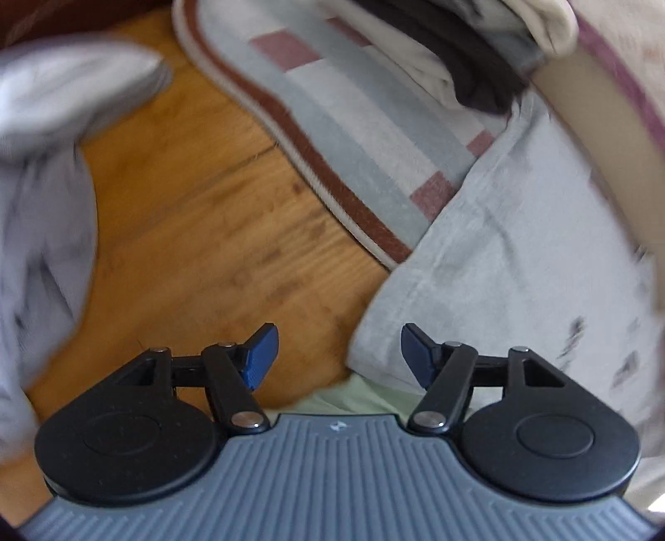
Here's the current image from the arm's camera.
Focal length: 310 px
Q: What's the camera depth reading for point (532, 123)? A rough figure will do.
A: approximately 17 in
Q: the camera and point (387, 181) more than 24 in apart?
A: nope
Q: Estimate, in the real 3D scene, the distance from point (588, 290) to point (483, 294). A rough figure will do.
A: approximately 10 in
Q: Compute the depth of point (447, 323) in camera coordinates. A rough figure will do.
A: approximately 10 in
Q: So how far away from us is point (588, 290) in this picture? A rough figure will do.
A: approximately 14 in
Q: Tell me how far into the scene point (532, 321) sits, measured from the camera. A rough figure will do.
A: approximately 12 in
